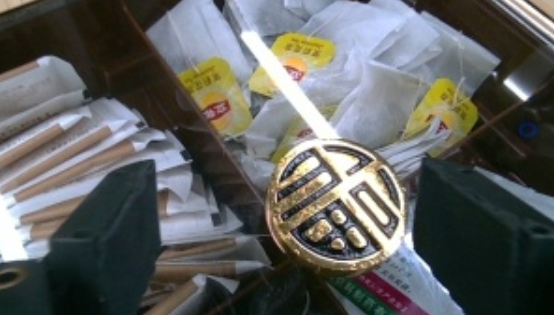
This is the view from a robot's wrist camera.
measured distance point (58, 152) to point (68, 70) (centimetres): 3.2
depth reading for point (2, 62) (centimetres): 14.5
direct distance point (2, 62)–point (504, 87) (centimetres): 20.1
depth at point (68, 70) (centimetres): 14.9
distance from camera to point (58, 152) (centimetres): 14.3
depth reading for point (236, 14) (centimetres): 17.3
